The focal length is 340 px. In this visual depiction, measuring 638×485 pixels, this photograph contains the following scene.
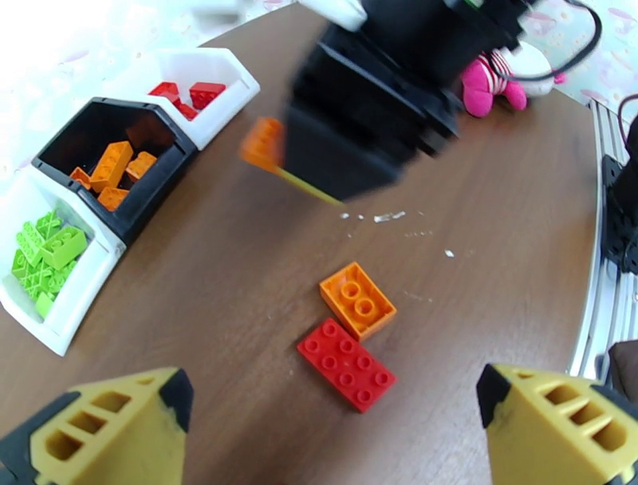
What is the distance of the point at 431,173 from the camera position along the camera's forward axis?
0.33 meters

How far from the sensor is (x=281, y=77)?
43.7 cm

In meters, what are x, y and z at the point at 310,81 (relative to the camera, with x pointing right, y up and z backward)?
(-0.005, 0.054, -0.110)

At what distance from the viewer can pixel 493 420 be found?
0.08 m

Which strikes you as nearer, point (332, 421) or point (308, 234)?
point (332, 421)

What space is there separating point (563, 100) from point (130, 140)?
678 mm

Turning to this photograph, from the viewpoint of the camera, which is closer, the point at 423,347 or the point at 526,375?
the point at 526,375

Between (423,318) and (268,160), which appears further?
(423,318)

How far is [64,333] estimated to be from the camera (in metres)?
0.20

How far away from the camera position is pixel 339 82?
0.10 metres

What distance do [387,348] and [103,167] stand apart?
34.9 centimetres

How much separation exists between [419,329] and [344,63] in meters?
0.20

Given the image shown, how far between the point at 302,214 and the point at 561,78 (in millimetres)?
452

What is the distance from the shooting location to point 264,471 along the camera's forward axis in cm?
17.7

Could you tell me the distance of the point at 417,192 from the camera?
311mm

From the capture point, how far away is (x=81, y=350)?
219 millimetres

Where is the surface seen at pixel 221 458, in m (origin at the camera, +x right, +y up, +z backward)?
(-0.072, -0.156, -0.181)
